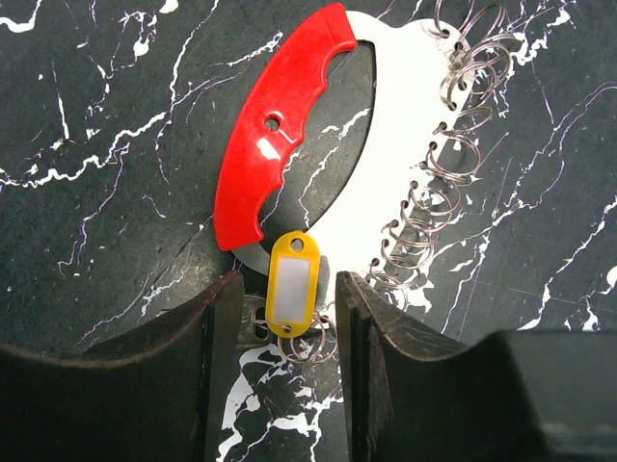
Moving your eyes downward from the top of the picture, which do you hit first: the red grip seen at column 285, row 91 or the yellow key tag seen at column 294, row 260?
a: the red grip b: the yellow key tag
a

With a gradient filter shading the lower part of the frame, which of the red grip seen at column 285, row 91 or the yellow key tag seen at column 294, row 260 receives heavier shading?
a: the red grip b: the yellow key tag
b

